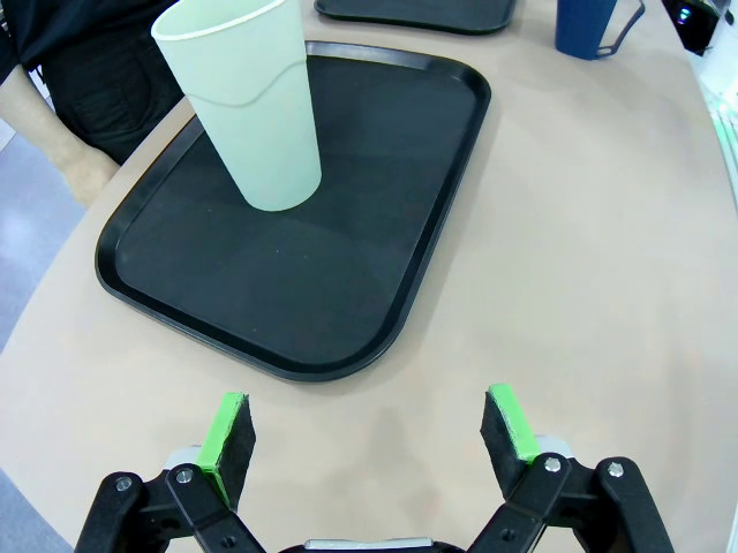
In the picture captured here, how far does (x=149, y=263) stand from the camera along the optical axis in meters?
0.30

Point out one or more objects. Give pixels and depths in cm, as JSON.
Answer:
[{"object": "tall pale mint-green tumbler", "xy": [249, 104], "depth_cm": 21.8}, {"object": "blue mug", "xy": [588, 25], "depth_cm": 36.0}]

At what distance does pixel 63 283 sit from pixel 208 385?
188 mm

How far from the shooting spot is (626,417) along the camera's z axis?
217 mm

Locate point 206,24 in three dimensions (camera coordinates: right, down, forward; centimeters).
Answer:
(-10.5, -16.9, 22.2)

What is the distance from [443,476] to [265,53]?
9.85 inches

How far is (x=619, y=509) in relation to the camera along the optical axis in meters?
0.07

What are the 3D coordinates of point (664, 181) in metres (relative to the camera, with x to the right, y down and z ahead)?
(0.271, -0.093, 0.305)

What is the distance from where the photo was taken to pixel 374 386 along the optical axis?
0.24 metres

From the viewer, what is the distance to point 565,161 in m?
0.32

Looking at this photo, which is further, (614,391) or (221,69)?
(614,391)

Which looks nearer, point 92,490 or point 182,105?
point 92,490

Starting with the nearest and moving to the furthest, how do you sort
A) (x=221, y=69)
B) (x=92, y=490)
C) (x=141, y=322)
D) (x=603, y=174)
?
1. (x=221, y=69)
2. (x=92, y=490)
3. (x=141, y=322)
4. (x=603, y=174)

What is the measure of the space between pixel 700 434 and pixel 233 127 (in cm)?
36.3

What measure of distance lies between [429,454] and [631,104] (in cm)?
40.7

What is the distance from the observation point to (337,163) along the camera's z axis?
1.088 ft

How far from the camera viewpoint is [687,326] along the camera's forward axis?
0.24 meters

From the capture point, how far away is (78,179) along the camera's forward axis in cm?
45.7
